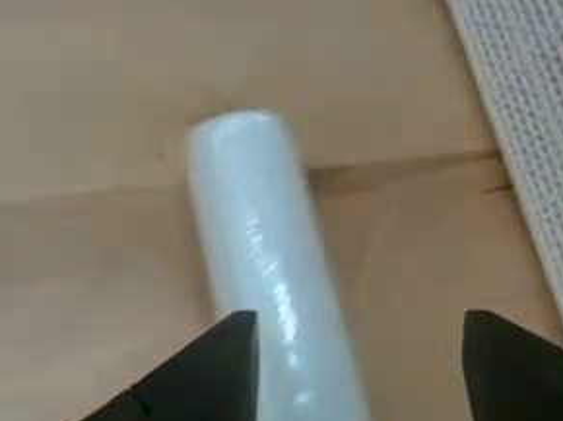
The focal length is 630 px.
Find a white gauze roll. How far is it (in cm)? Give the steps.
Pixel: (266, 262)
Edge pixels: (217, 305), (330, 280)
Apparent size = √((330 - 217)² + (305 - 280)²) = 116 px
Physical size ≈ 2.6 cm
Distance from the camera = focal length · physical size / apparent size = 630 · 2.6 / 116 = 14.1 cm
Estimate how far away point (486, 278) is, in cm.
18.4
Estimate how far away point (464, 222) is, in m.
0.19
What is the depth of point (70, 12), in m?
0.16
